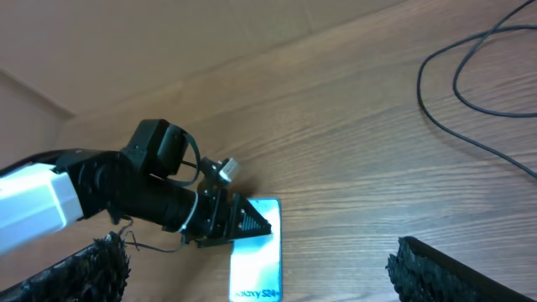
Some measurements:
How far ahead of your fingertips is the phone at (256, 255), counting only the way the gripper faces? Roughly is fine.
25 cm
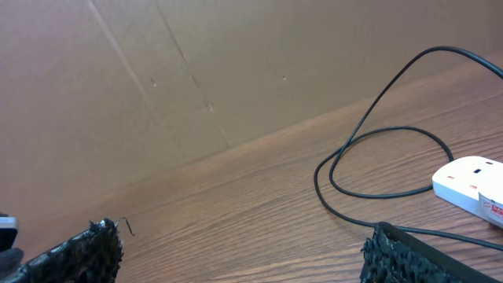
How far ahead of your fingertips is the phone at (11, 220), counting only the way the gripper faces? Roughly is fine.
16 cm
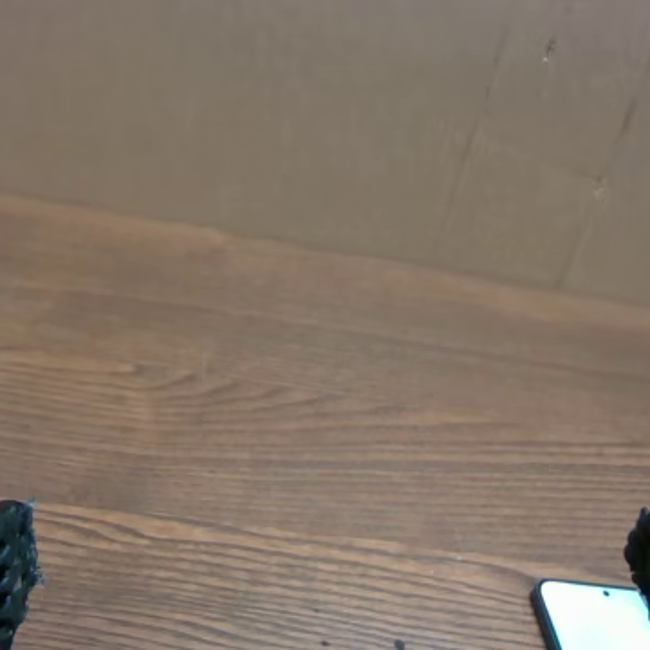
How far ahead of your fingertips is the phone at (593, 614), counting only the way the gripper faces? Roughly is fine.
12 cm
